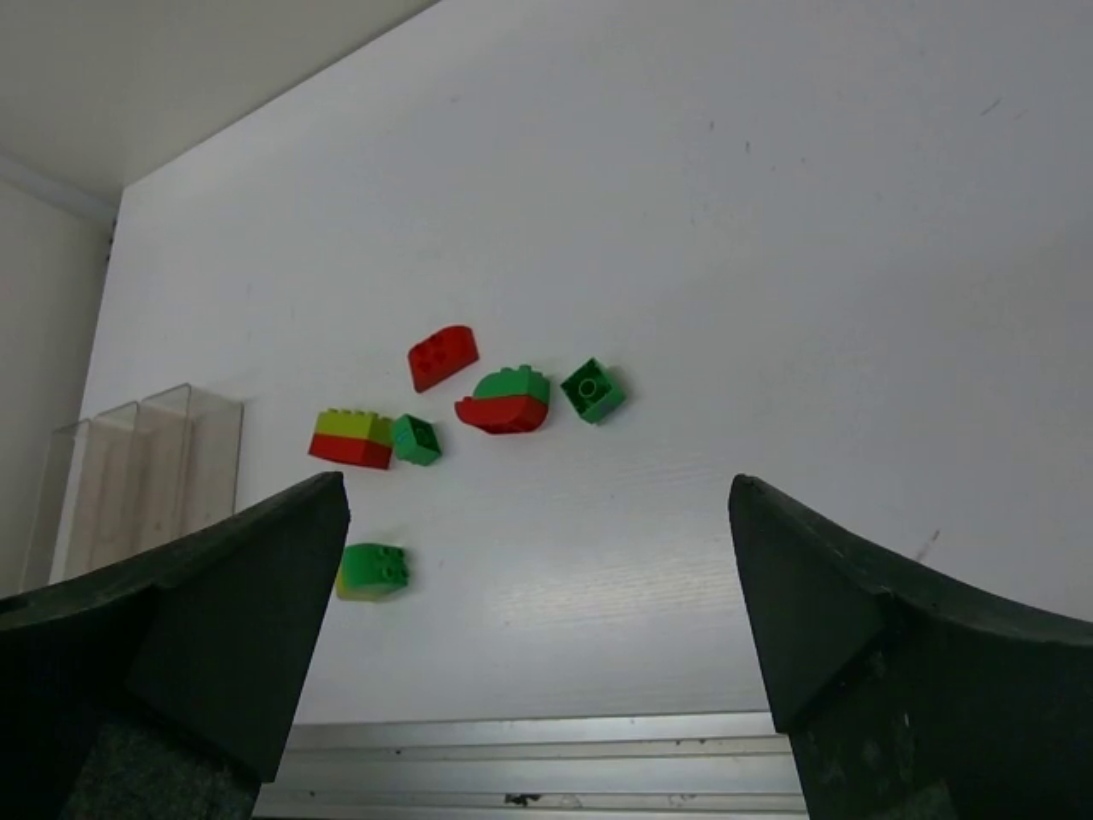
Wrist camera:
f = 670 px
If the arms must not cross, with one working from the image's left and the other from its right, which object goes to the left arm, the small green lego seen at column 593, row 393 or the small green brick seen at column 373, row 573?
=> The small green brick.
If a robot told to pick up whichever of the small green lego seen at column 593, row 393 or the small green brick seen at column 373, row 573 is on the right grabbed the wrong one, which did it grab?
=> The small green brick.
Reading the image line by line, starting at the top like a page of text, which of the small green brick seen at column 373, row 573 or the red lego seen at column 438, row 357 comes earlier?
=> The red lego.
